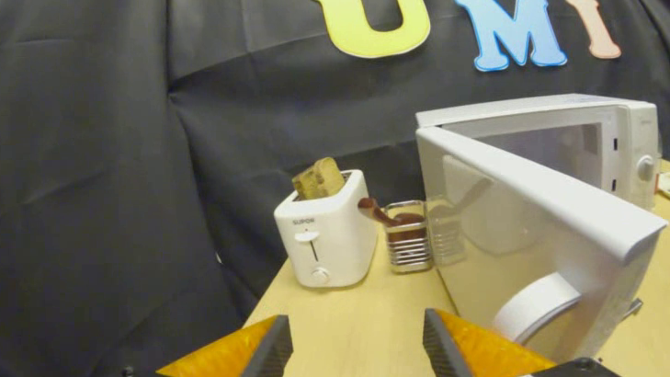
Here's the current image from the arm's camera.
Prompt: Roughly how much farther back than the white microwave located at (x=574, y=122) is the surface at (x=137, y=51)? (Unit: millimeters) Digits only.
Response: 292

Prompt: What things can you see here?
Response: I can see a toaster, bread, a microwave, a small container with something brown in it, a table, a black cloth, colorful letters and two gripper fingers.

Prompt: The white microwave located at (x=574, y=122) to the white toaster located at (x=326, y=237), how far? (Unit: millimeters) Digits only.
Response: 455

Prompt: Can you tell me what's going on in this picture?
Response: A gripper faces a light wooden table holding a white toaster with bread in it, a small container and a white microwave with its door open, in front of a black cloth backdrop.

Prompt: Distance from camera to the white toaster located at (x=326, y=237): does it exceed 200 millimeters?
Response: yep

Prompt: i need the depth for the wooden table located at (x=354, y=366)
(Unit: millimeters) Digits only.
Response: 313

